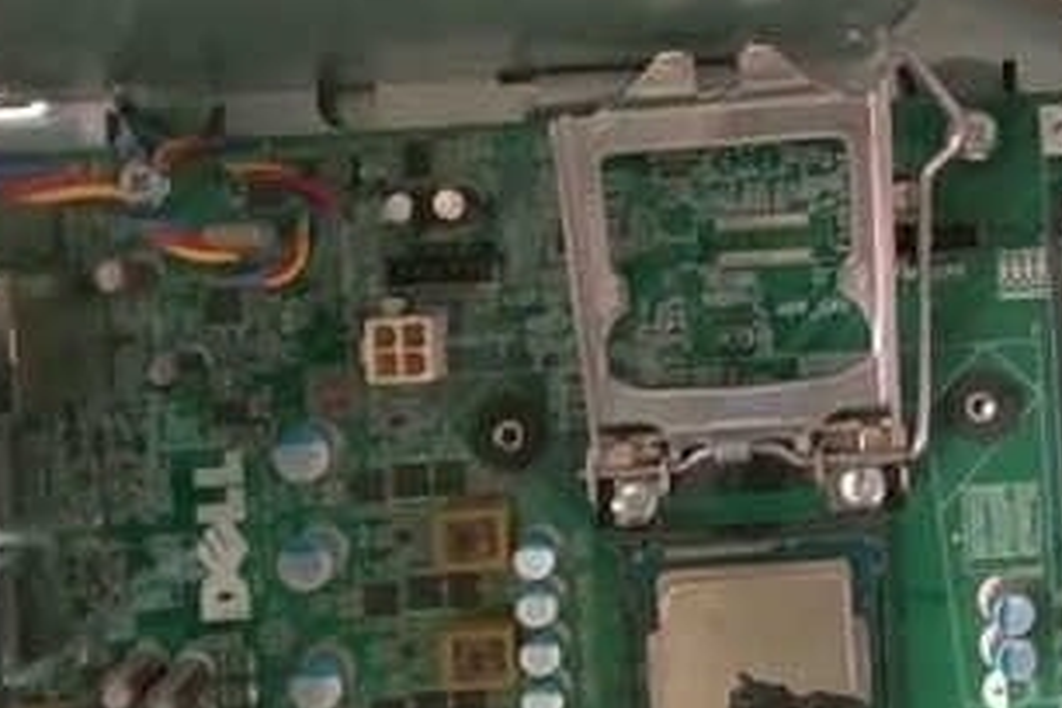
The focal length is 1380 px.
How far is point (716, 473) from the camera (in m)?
0.218
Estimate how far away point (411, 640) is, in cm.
21.9
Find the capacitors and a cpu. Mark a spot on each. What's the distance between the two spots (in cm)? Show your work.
Capacitors: pixel (536, 605), depth ≈ 21.1 cm
Cpu: pixel (758, 633), depth ≈ 21.3 cm
Offset in the image plane ≈ 3.5 cm
Depth offset = 21.3 − 21.1 = 0.2 cm
Straight-line distance = √(offset in the image plane² + depth offset²) = √(3.5² + 0.2²) = 3.5 cm
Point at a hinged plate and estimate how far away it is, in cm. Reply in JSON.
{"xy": [584, 279], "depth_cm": 20.4}
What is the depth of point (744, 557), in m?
0.216
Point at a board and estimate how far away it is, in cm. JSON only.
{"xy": [168, 400], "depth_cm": 22.0}
